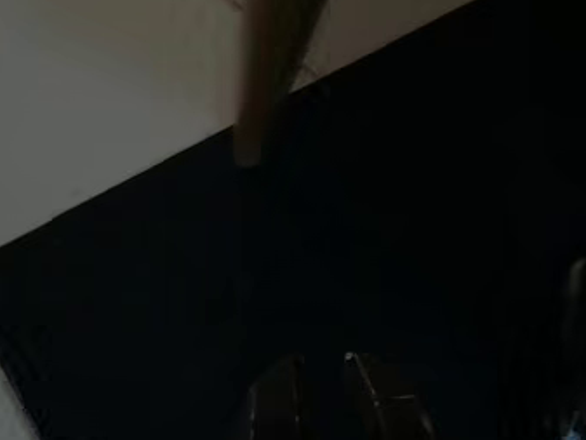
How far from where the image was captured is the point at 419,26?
0.59 metres

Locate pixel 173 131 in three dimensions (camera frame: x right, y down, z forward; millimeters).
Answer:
(-106, -77, 622)

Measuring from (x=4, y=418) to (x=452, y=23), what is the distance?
0.53m

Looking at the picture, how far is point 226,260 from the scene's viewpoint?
23.74 inches

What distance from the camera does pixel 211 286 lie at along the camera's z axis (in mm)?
604

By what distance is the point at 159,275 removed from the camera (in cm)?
60.9

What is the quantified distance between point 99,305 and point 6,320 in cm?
9.1

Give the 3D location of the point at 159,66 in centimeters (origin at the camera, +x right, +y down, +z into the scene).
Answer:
(-11.9, -13.3, 62.6)

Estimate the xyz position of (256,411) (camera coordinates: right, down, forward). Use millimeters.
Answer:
(-5, 24, 86)

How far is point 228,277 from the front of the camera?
0.60 metres

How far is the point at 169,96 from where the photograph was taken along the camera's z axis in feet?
2.05

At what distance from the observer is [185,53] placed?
62.4 cm

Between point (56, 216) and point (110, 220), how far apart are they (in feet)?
0.18

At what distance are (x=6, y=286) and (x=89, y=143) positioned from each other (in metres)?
0.15

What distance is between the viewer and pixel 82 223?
619 mm

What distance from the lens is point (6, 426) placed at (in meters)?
0.62
